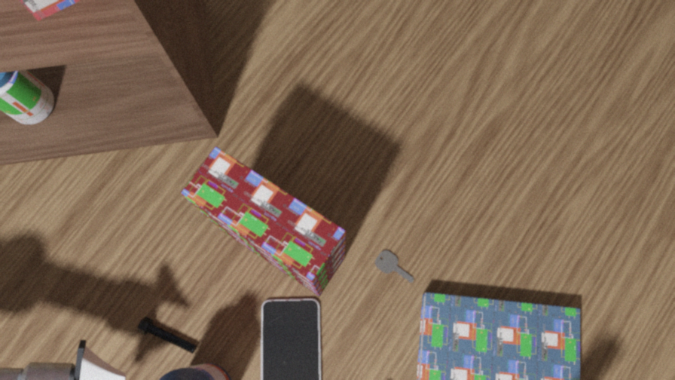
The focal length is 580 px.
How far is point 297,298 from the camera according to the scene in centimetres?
74.7

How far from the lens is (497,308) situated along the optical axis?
0.718 meters

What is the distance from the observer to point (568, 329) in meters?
0.712

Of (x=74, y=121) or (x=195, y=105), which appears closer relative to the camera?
(x=195, y=105)

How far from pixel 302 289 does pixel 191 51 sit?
331 millimetres

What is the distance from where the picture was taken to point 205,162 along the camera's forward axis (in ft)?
1.882

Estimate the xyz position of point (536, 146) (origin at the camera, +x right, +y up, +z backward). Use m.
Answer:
(0.278, 0.061, -0.804)

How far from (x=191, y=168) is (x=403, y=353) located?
378mm

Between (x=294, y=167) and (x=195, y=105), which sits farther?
(x=294, y=167)

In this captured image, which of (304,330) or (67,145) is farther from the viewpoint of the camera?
(67,145)

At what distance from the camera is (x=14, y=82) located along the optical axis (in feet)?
2.344

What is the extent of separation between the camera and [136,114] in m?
0.810

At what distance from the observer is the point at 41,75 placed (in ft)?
2.707

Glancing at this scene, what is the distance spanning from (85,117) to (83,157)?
57 millimetres

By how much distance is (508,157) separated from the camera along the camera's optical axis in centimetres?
80.0

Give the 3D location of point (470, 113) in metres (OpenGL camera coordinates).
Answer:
(0.189, 0.109, -0.816)

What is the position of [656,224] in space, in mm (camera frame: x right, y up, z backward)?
(430, -46, -776)

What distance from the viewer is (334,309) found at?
75.0 cm

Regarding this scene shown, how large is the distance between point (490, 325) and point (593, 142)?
303 mm

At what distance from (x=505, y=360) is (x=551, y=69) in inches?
16.41

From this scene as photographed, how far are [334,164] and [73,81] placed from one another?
39.4 centimetres
